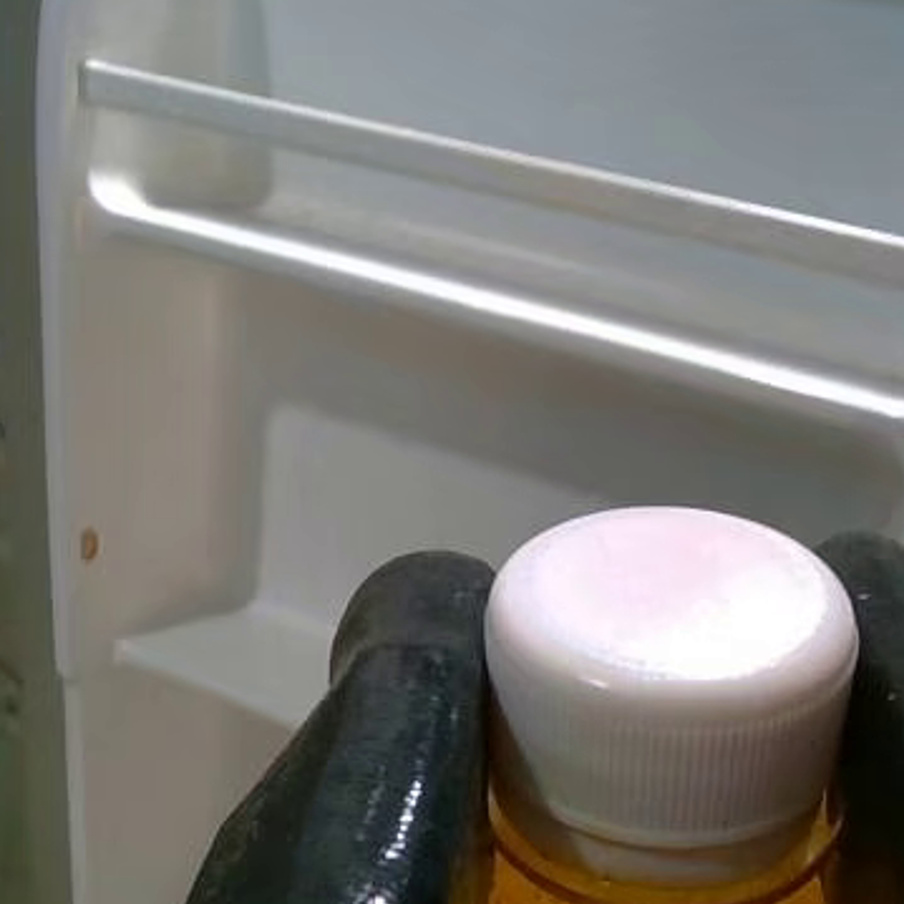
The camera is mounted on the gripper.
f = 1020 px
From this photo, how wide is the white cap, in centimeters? Roughly 2.6 centimetres.
